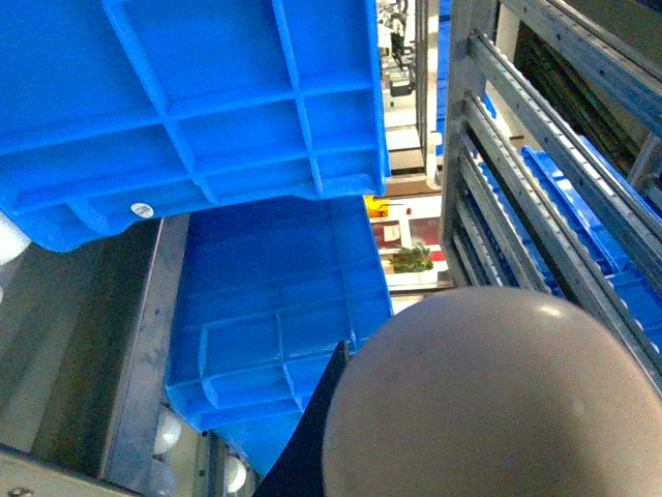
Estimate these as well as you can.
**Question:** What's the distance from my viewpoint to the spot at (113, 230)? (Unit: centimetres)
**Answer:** Roughly 18.6 cm.

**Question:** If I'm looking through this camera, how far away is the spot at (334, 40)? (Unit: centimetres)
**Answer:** It's 12.8 cm away.

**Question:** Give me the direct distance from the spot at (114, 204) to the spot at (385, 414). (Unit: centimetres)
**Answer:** About 15.6 cm apart.

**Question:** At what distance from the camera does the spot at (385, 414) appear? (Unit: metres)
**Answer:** Depth: 0.072 m.

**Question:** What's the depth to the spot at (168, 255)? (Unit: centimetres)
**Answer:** The depth is 27.2 cm.

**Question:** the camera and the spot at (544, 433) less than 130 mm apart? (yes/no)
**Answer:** Yes

